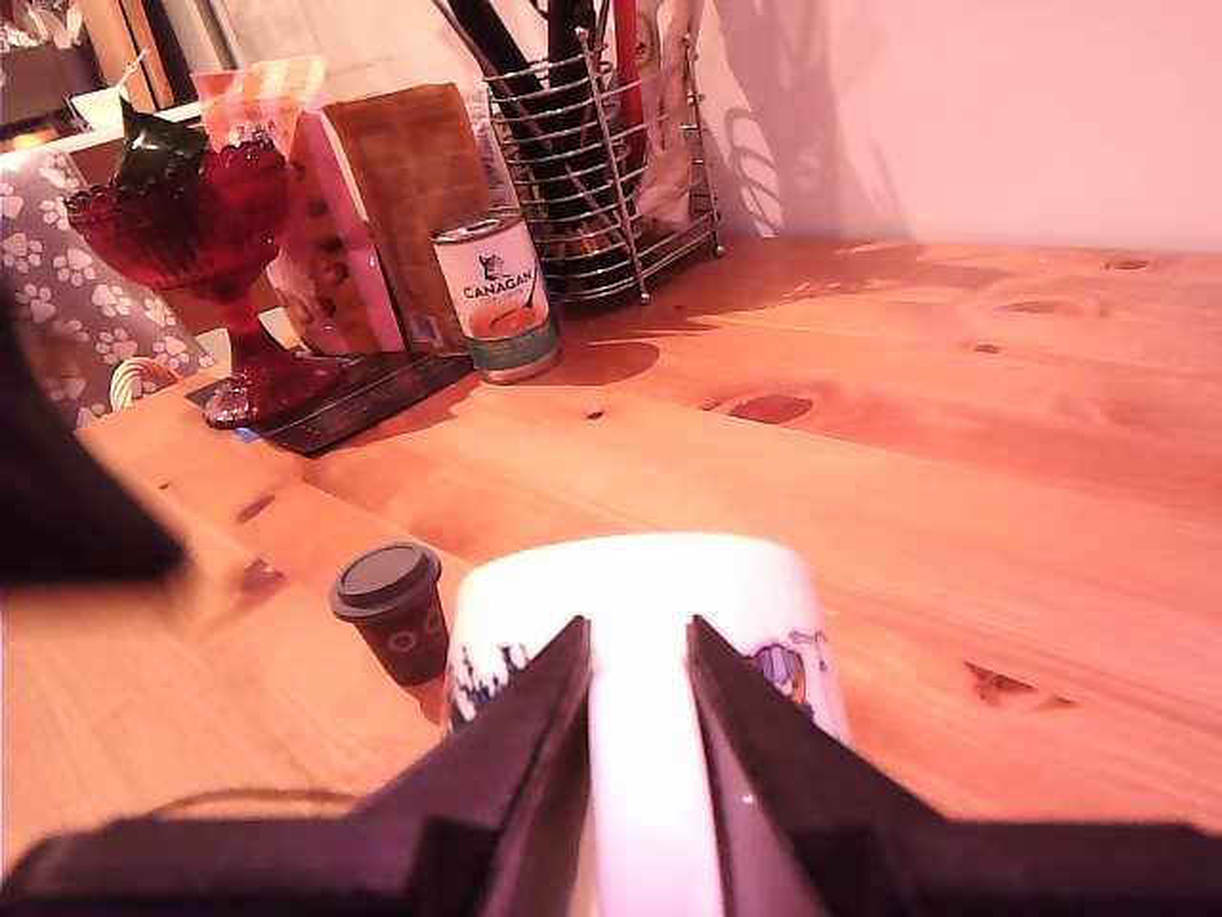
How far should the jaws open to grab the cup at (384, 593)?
Approx. 3.0 centimeters.

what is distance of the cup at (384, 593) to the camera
Approx. 27.4 centimeters.

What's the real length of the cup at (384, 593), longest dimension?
Approx. 4.6 centimeters.

